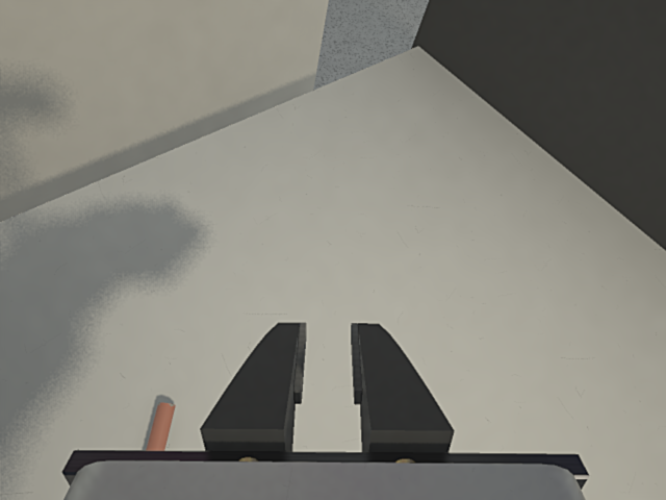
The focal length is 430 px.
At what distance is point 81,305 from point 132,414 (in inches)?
4.49

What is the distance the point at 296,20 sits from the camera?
0.81 meters

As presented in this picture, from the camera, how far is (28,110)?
0.61m

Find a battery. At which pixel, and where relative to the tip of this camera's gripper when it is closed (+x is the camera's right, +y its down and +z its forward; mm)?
(160,426), offset (-138, 116, 201)

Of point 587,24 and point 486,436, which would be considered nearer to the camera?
point 486,436

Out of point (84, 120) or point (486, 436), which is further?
point (84, 120)

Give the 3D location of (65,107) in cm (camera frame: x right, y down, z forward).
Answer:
(-40.1, -21.3, 63.9)

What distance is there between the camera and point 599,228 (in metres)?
0.56

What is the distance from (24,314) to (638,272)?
26.83 inches

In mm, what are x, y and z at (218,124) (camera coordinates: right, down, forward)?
(-238, -260, 884)

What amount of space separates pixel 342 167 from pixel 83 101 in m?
0.43

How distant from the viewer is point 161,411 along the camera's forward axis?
350 mm

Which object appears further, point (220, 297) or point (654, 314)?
point (654, 314)

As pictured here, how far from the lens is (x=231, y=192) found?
19.27 inches

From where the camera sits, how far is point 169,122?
79.3 centimetres

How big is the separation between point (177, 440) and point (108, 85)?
0.56 metres

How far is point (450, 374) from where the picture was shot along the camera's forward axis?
16.77 inches

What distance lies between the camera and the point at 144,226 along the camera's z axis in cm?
44.8
